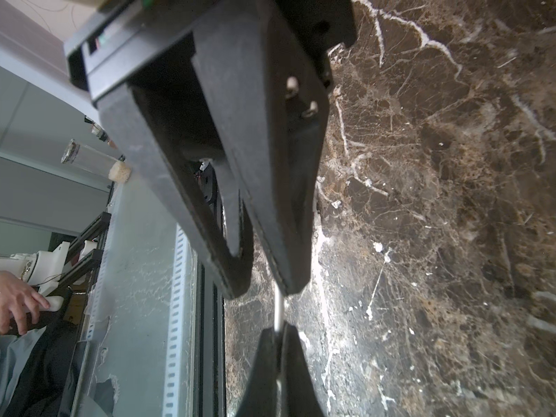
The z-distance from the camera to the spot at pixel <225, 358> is 29.7 cm.
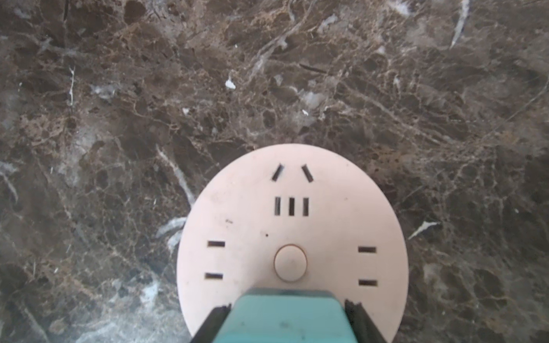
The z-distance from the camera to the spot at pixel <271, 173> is 11.7 cm.
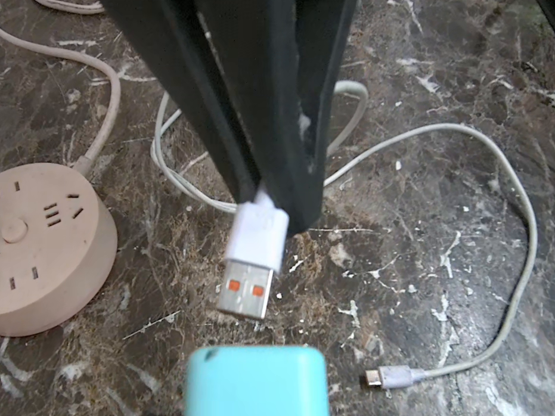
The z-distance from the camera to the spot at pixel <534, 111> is 30.3 cm.
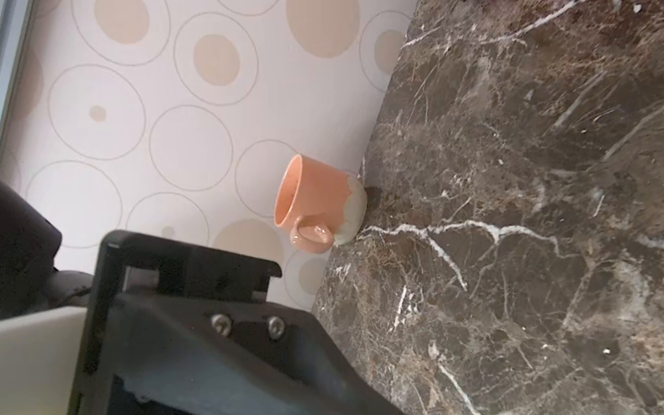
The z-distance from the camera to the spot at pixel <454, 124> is 42.8 cm.
